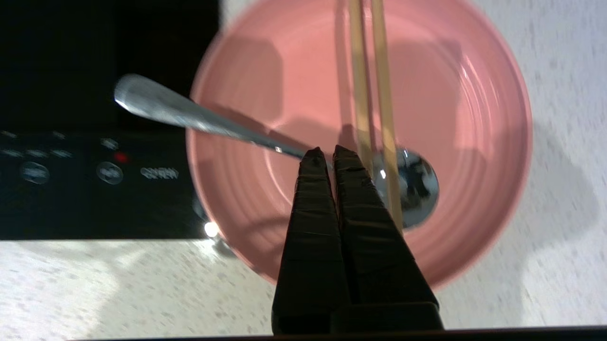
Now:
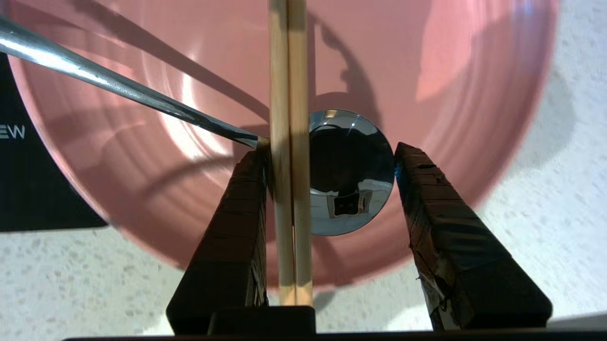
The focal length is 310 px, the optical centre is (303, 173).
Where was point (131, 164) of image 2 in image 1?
[241, 210]
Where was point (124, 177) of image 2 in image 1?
[236, 218]
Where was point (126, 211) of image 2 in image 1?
[237, 241]
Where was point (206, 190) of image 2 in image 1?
hidden
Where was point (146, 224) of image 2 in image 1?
[248, 252]
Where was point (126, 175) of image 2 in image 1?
[237, 217]
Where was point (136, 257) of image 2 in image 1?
[234, 284]
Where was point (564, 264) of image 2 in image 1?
out of view
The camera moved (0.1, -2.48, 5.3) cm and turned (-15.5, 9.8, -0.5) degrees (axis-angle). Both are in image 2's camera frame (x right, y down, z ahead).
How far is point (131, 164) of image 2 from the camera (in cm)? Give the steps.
Match in image 1: (241, 210)
Lens distortion: small
With the camera's turn undone = (241, 210) rotated by (15.5, -9.8, 0.5) degrees = (183, 124)
Disparity in x = 183 - 131 = 52 px
Pixels from centre = 183 - 303 = -120 px
Depth = (focal length * move right - pixels from centre * move ahead) / disparity = (310 * 0.1 - (-120) * 5.3) / 52 = (31 - (-636)) / 52 = 667 / 52 = 12.8 cm
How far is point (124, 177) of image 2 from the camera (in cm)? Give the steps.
Match in image 1: (236, 218)
Lens distortion: small
With the camera's turn undone = (236, 218) rotated by (15.5, -9.8, 0.5) degrees = (178, 133)
Disparity in x = 178 - 124 = 54 px
Pixels from centre = 178 - 303 = -125 px
Depth = (focal length * move right - pixels from centre * move ahead) / disparity = (310 * 0.1 - (-125) * 5.3) / 54 = (31 - (-662.5)) / 54 = 693.5 / 54 = 12.8 cm
